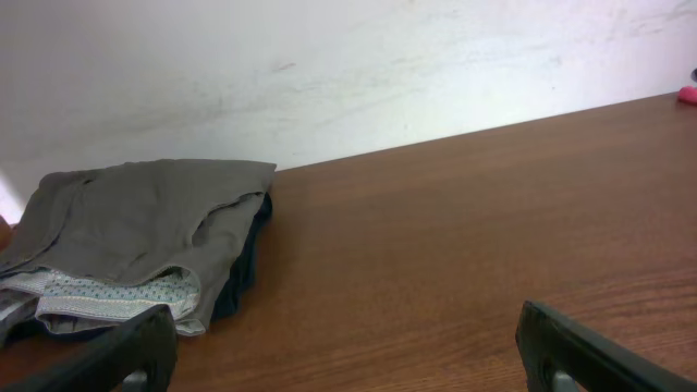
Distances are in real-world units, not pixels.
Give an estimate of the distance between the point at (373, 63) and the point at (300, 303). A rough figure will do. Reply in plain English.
Measured point to point, the point at (373, 63) and the point at (300, 303) are 39 cm apart.
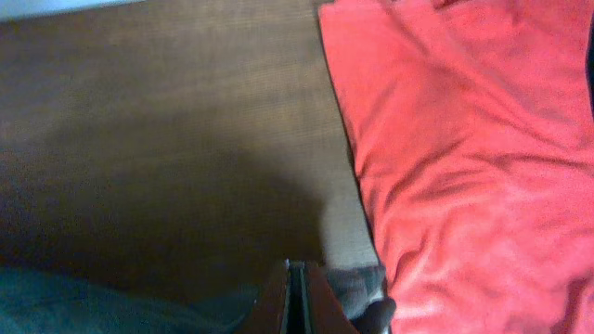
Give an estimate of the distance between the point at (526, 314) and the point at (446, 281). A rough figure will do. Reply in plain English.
Measured point to point, the point at (526, 314) and the point at (446, 281) are 7 cm apart.
